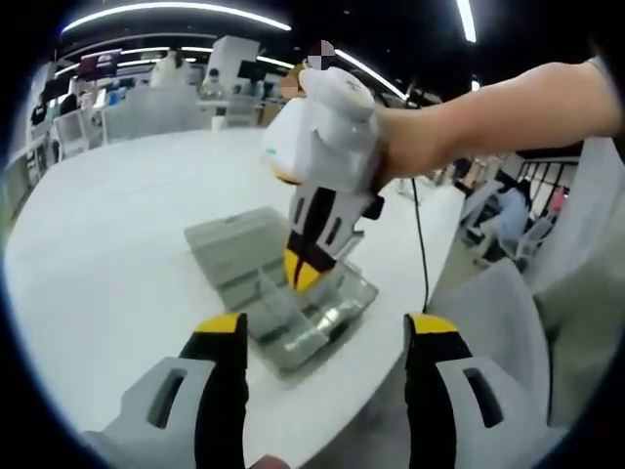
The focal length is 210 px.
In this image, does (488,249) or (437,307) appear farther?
(488,249)

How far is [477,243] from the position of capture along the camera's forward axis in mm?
2264

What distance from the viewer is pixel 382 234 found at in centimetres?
47.9

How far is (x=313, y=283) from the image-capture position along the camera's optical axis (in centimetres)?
20.8

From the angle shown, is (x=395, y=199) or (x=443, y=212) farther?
(x=443, y=212)

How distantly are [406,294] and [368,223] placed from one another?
21.7 centimetres

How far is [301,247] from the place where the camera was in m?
0.204

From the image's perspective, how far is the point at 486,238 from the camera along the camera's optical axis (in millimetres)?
2092

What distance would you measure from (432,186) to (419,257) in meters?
0.839

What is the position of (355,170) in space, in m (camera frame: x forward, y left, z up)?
(0.123, -0.021, 0.035)

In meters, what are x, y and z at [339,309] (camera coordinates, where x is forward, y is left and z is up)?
(0.238, -0.022, -0.099)

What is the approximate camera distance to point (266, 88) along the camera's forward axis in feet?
11.017

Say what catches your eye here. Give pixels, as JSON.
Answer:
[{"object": "counter", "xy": [117, 215]}]

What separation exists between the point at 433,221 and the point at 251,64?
4229 millimetres

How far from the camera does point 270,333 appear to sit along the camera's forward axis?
0.217 metres

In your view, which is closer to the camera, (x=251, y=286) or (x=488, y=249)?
(x=251, y=286)

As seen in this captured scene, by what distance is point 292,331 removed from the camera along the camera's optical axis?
0.222 meters

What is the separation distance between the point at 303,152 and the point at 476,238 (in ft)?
10.097
